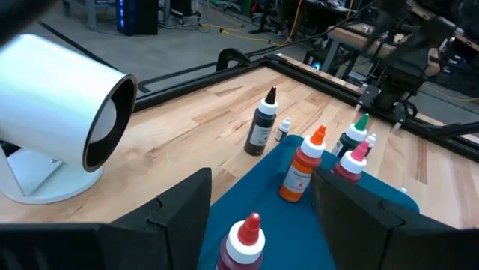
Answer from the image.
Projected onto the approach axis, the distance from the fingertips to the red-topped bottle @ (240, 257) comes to 3.2 centimetres.
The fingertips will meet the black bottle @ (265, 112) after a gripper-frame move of 2.5 centimetres right, 3.3 centimetres down and 25.8 centimetres forward.
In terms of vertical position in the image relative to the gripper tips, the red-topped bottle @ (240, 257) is further down.
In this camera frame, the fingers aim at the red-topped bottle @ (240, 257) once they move down.
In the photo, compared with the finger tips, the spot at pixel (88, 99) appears higher.
